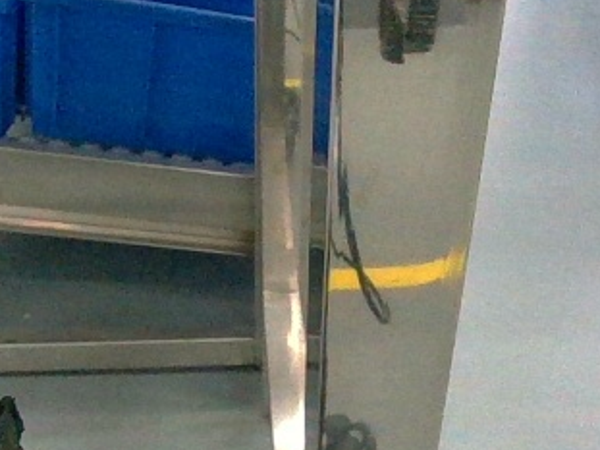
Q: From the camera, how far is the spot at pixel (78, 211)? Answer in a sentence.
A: The spot at pixel (78, 211) has a depth from the camera of 858 mm.
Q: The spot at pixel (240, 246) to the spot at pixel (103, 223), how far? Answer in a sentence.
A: Between the spot at pixel (240, 246) and the spot at pixel (103, 223), the distance is 159 mm.
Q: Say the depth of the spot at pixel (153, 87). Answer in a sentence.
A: In this image, the depth of the spot at pixel (153, 87) is roughly 851 mm.
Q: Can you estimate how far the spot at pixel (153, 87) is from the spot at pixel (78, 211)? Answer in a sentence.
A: A straight line from the spot at pixel (78, 211) to the spot at pixel (153, 87) would be 162 mm long.
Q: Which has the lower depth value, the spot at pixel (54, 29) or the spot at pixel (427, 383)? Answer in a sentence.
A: Of the spot at pixel (54, 29) and the spot at pixel (427, 383), the camera is closer to the spot at pixel (427, 383).
